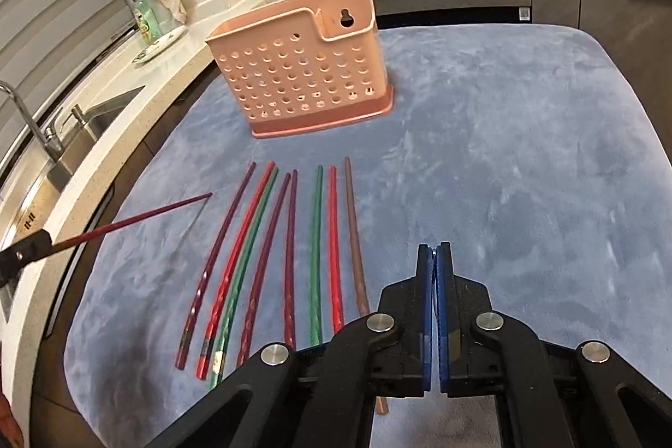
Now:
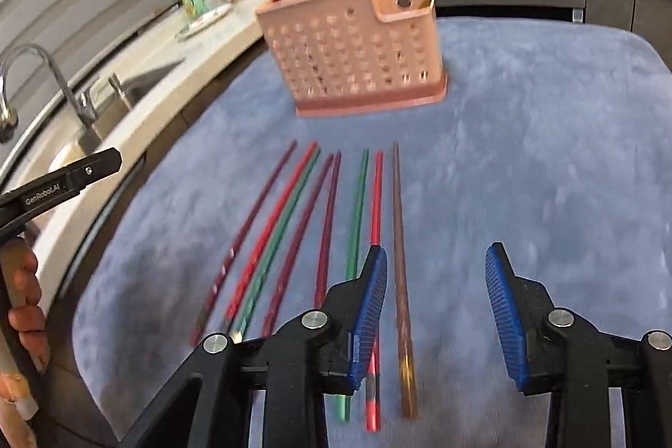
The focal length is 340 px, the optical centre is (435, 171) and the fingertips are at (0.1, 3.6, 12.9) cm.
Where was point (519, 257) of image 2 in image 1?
[469, 257]
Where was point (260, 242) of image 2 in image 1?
[230, 262]
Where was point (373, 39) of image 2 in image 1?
[318, 59]
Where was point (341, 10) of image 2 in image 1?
[287, 33]
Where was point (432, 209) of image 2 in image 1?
[384, 219]
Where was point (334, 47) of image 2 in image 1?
[283, 69]
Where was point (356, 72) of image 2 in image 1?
[305, 92]
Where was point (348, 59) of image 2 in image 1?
[297, 80]
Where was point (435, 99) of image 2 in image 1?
[382, 111]
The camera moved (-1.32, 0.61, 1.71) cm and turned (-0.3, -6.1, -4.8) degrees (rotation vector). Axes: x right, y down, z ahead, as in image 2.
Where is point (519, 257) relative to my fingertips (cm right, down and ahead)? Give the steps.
Match in image 1: (469, 257)
Lens distortion: too large to triangulate
Estimated depth ≈ 22.8 cm
Right of the camera ≈ 6.0 cm
Down from the camera ≈ 6.0 cm
Offset = (right, down, depth) - fingertips = (6.0, 6.0, 22.8) - (0.1, 3.6, 12.9) = (5.9, 2.4, 9.9) cm
Would closing now pinch that exact spot? no
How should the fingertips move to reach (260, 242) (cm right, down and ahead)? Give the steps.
Match in image 1: (230, 262)
Lens distortion: too large to triangulate
Estimated depth ≈ 26.4 cm
Right of the camera ≈ -15.3 cm
Down from the camera ≈ 6.1 cm
Offset = (right, down, depth) - fingertips = (-15.3, 6.1, 26.4) - (0.1, 3.6, 12.9) = (-15.4, 2.5, 13.5) cm
Would closing now pinch that exact spot? no
